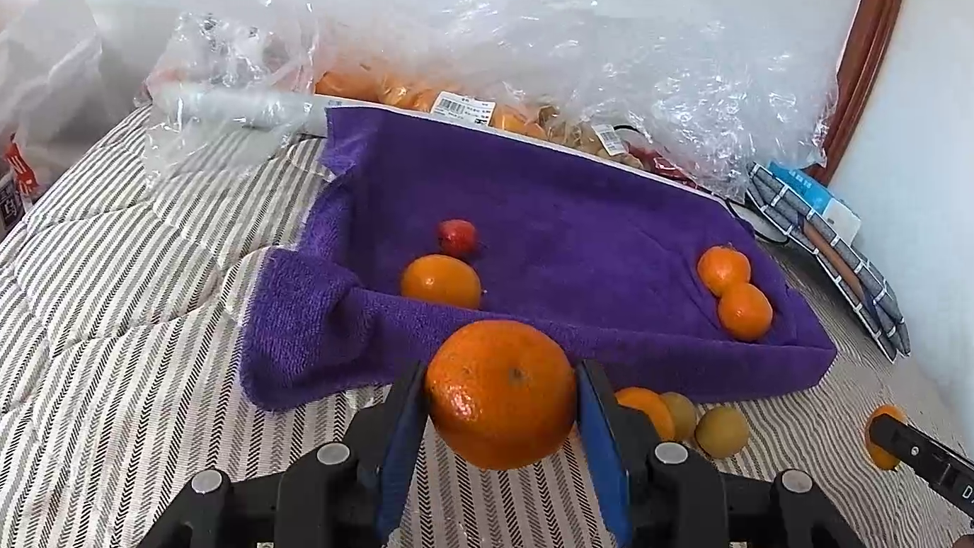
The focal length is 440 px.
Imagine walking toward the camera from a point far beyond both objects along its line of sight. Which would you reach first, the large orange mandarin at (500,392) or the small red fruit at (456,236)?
The small red fruit.
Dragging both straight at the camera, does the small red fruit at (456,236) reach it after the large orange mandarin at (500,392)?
Yes.
